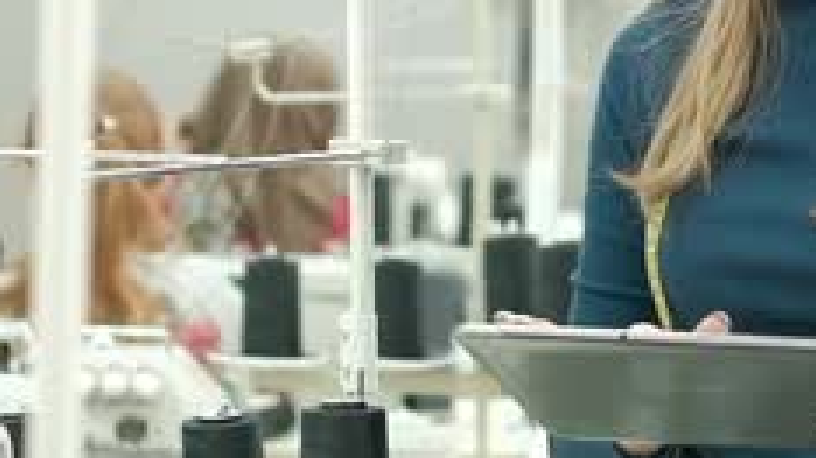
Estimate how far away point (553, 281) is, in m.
3.264
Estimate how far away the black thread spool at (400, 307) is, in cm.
333.2
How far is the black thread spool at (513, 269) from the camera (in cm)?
341.0
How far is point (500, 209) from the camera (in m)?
4.971
